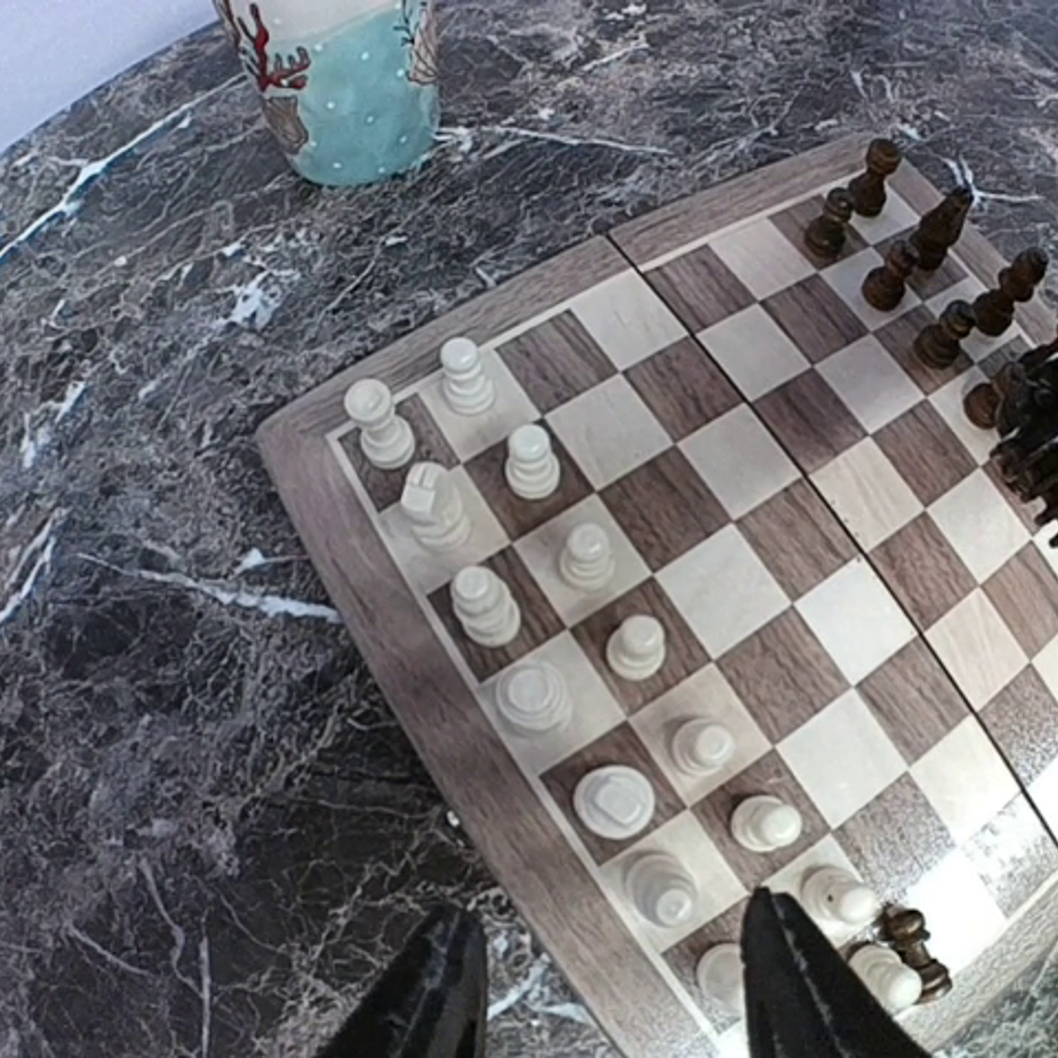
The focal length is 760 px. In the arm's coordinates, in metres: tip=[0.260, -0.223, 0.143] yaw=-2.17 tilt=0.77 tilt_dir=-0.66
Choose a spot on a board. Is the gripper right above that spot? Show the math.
Board: at (918, 677)
Where the gripper would land: (592, 867)
Gap right in the image ≈ 0.099 m
Gap up in the image ≈ 0.050 m
Image right, in the arm's axes = (cos(yaw), sin(yaw)) = (cos(-2.17), sin(-2.17)) = (-0.564, -0.826)
Image up, in the arm's axes = (-sin(yaw), cos(yaw)) = (0.826, -0.564)
Move = gap right × image right + gap up × image up = 0.099 × (-0.564, -0.826) + 0.050 × (0.826, -0.564) = (-0.015, -0.110) m
Goal = tip + move = (0.260, -0.223) + (-0.015, -0.110) = (0.245, -0.333) m
Distance to move = √((-0.015)² + (-0.110)²) = 0.111 m
Lined up (within 0.02 m)? 0.111 ≥ 0.02, so no
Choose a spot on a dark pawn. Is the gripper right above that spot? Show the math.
Dark pawn: at (884, 155)
Where the gripper would land: (592, 867)
Gap right in the image ≈ 0.109 m
Gap up in the image ≈ 0.233 m
Image right, in the arm's axes = (cos(yaw), sin(yaw)) = (cos(-2.17), sin(-2.17)) = (-0.564, -0.826)
Image up, in the arm's axes = (-sin(yaw), cos(yaw)) = (0.826, -0.564)
Move = gap right × image right + gap up × image up = 0.109 × (-0.564, -0.826) + 0.233 × (0.826, -0.564) = (0.131, -0.221) m
Goal = tip + move = (0.260, -0.223) + (0.131, -0.221) = (0.391, -0.444) m
Distance to move = √(0.131² + (-0.221)²) = 0.257 m
Lined up (within 0.02 m)? 0.257 ≥ 0.02, so no
